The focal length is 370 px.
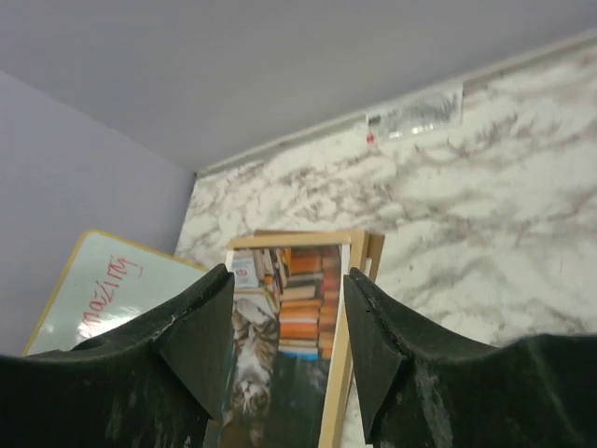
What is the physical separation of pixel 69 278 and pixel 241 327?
344 millimetres

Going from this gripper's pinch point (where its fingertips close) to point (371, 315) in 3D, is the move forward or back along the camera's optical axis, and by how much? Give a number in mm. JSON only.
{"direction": "back", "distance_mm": 56}

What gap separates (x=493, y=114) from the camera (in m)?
0.53

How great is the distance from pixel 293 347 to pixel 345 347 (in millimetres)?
101

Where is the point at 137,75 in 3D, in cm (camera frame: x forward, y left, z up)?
(71.8, 32.5, 30.0)

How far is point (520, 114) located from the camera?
19.84 inches

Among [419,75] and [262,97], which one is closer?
[419,75]

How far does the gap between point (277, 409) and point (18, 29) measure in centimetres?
80.5

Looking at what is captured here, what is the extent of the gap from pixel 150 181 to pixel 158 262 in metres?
0.34

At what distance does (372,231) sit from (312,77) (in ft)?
0.98

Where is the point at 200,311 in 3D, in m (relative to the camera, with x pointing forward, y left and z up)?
(0.102, 0.028, -0.024)

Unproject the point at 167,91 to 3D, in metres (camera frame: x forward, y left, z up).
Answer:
(0.752, 0.277, 0.279)

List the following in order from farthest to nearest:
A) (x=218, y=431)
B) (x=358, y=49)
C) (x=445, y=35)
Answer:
(x=218, y=431) > (x=358, y=49) > (x=445, y=35)

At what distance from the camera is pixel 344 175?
67.2 centimetres

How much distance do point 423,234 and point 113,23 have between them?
24.08 inches

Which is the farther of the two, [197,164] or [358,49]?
[197,164]

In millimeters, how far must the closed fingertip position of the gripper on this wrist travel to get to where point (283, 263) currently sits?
529

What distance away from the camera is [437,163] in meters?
0.56

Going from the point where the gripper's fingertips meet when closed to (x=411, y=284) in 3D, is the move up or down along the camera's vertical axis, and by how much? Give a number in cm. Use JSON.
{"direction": "down", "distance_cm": 6.1}

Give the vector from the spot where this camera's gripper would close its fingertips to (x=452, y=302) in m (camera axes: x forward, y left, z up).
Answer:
(0.317, -0.200, -0.078)

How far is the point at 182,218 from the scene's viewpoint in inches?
40.51

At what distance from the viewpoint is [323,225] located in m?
0.66

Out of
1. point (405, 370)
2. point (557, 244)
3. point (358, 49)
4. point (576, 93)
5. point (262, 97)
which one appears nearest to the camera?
point (405, 370)

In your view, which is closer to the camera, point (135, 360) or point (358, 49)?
point (135, 360)

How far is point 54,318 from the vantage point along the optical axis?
2.226ft

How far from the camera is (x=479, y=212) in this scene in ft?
1.60

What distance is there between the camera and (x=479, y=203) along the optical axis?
49.2 cm
